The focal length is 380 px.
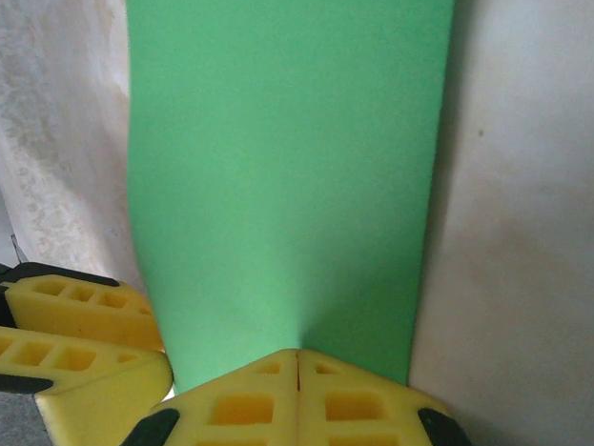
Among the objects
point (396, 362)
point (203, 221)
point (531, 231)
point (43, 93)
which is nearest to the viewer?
point (531, 231)

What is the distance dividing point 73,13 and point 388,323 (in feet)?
0.52

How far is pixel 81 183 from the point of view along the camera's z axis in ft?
0.66

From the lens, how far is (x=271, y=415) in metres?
0.07

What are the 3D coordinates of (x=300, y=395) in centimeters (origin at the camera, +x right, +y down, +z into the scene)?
(0.1, 3.2, 6.8)

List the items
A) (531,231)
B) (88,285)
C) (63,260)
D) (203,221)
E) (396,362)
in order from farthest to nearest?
(63,260), (88,285), (203,221), (396,362), (531,231)

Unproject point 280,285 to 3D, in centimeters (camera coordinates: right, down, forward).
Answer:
(-0.4, 1.5, 8.9)

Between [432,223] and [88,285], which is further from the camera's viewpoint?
[88,285]

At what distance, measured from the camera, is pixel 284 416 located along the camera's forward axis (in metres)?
0.06

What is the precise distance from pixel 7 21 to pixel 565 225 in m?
0.29

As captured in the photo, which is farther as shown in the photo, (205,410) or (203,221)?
(203,221)

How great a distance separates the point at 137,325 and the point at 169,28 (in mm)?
105

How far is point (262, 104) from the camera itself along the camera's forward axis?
0.08m

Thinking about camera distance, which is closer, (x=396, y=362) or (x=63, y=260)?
(x=396, y=362)

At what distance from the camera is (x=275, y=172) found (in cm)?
7.9

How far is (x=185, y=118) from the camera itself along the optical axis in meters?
0.10

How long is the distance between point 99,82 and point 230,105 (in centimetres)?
8.8

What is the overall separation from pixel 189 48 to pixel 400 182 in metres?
0.06

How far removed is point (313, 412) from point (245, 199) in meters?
0.05

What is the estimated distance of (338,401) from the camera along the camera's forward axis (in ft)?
0.23

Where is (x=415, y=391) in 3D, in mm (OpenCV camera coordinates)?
(22, 32, 70)

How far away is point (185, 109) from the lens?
0.318ft

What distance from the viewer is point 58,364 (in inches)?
4.36
